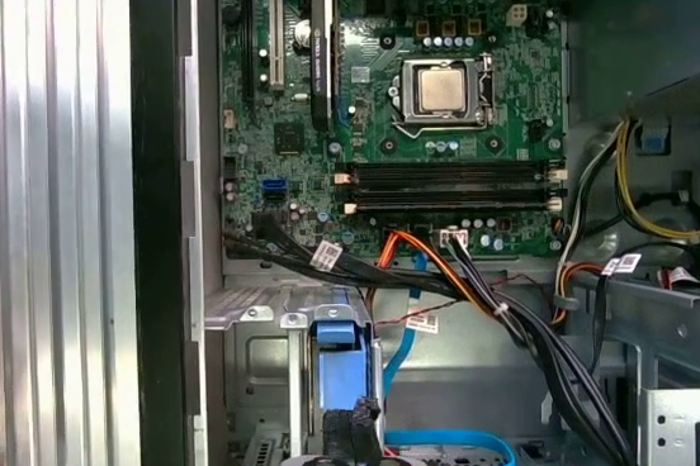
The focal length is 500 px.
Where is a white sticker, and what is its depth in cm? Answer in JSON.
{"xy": [325, 257], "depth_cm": 29.1}
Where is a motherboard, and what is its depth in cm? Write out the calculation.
Position in the image: (392, 52)
Opposite edges: (221, 91), (563, 91)
Span in pixels = 563 - 221 = 342 px
Real span: about 24.4 cm
Depth = focal length * real span / span in pixels = 500 * 24.4 / 342 = 35.7 cm
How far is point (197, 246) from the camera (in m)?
0.211
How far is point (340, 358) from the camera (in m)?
0.223
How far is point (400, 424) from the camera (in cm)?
38.1
